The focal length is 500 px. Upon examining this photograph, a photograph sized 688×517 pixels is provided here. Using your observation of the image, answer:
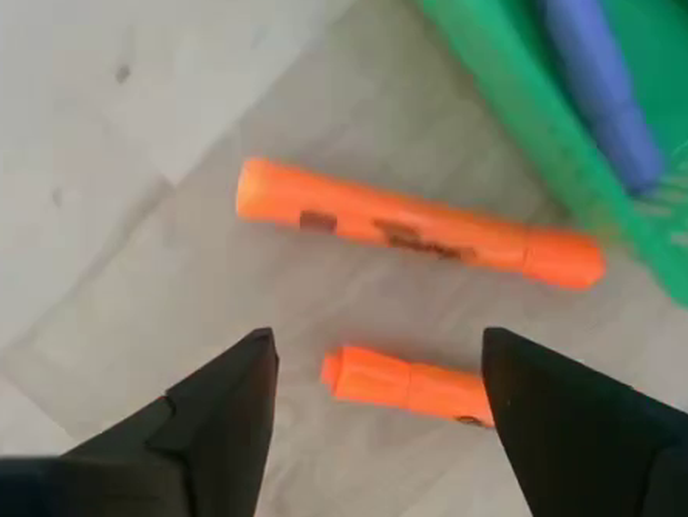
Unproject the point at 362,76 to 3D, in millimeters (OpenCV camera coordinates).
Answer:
(6, -60, 166)

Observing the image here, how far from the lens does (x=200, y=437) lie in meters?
0.062

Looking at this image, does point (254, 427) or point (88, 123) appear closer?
point (254, 427)

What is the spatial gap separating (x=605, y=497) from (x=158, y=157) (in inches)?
6.07

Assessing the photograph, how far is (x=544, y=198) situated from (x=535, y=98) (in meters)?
0.064

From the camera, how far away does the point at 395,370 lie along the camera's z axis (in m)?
0.168

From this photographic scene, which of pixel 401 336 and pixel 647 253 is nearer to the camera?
pixel 647 253

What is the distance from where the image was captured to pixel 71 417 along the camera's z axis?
0.179 meters

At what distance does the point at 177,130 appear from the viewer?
166 millimetres

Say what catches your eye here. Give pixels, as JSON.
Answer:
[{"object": "green basket", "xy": [634, 208]}]

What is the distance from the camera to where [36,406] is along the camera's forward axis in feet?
0.582

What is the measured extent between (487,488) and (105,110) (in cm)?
19.4

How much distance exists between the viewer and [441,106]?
0.555 ft

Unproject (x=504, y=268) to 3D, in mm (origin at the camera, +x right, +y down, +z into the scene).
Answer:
(52, 3, 163)

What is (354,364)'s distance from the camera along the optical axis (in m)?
0.166

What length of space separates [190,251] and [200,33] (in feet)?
0.237

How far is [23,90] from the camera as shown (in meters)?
0.161

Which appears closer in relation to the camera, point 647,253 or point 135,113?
point 647,253
